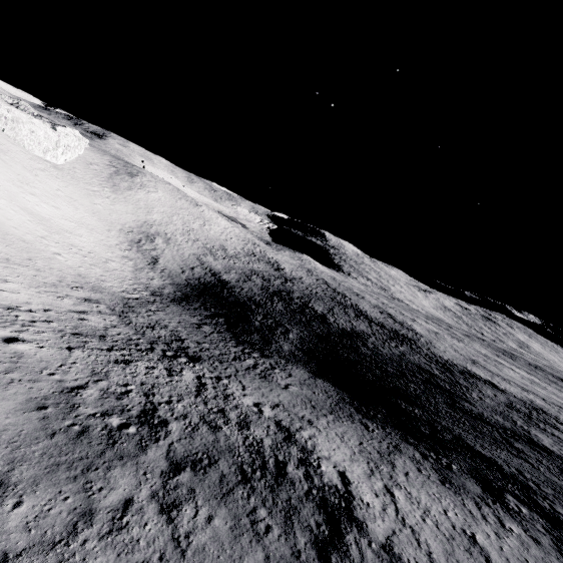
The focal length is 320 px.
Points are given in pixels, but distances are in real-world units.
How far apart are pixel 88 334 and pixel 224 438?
48.4ft

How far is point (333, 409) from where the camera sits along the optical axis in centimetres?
2911

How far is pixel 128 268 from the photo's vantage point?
58.1 m

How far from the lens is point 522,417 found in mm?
44030

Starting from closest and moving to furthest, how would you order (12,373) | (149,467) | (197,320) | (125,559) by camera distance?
(125,559) → (149,467) → (12,373) → (197,320)

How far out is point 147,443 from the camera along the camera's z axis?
1400 cm

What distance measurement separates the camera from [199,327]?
43.9 m

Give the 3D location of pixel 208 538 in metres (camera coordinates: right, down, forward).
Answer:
(-2.27, 8.13, 10.31)

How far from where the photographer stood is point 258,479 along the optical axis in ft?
47.5

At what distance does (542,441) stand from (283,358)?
105 feet

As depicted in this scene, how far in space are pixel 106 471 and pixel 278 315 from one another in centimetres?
5166

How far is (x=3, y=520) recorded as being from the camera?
27.6 ft

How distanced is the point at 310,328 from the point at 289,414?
36.2 metres

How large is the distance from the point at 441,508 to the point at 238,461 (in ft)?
39.2

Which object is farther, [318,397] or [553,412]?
[553,412]

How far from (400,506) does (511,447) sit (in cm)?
2341

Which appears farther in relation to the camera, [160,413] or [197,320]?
[197,320]

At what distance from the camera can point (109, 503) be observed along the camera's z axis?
10.2 metres

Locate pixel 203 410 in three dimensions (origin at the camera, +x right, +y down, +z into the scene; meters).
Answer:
(-4.62, 7.76, 19.55)

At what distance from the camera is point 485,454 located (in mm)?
28145

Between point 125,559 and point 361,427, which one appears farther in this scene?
point 361,427

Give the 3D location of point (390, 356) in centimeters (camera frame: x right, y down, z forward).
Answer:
(1945, 1336, 5646)

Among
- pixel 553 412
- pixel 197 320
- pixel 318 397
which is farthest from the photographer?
pixel 553 412
